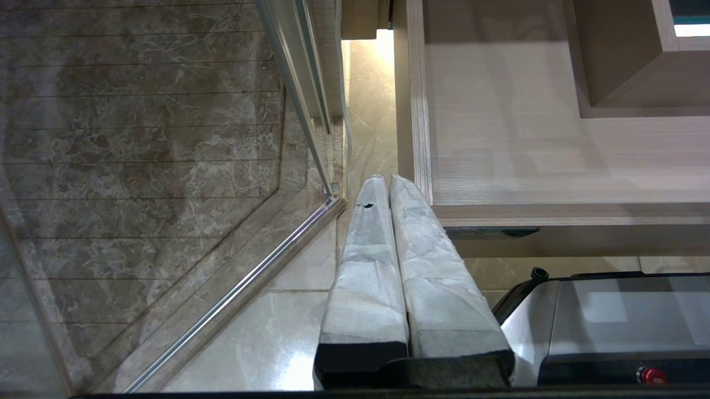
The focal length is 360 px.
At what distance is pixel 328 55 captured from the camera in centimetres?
42.5

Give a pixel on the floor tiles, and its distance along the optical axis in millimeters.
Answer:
[266, 332], 512 millimeters

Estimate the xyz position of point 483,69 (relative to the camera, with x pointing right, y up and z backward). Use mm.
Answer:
(143, 146, -405)

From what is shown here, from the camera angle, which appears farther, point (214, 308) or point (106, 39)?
point (106, 39)

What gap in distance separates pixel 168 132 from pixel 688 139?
2.181 feet

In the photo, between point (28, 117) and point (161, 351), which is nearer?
point (161, 351)

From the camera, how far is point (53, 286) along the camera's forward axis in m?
0.508

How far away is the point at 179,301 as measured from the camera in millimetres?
505

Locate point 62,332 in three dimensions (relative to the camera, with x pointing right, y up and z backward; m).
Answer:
(-0.388, -0.174, -0.495)

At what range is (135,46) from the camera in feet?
2.007

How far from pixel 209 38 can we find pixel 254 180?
264 millimetres

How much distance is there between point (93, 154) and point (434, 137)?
0.507 m

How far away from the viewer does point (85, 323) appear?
0.498 metres

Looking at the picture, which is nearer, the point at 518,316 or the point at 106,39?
the point at 518,316

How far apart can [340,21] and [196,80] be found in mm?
294

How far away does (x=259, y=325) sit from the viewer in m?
0.514

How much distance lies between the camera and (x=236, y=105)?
0.588 m

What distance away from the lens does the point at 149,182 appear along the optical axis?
54.9 centimetres
